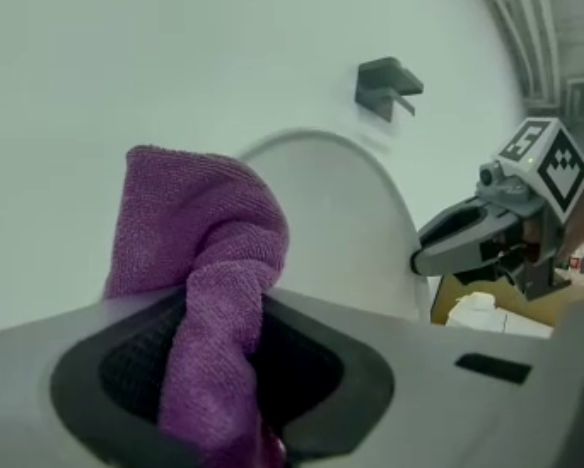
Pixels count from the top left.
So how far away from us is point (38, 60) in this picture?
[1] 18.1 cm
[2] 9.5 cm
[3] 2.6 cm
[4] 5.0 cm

1

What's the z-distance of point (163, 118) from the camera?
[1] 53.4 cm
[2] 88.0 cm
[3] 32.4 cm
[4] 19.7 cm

3

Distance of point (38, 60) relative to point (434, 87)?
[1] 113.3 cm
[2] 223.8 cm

1

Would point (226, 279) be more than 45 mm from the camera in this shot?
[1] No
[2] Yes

2

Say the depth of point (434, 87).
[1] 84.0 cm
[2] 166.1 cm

1

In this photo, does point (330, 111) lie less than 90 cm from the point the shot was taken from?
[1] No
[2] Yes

2

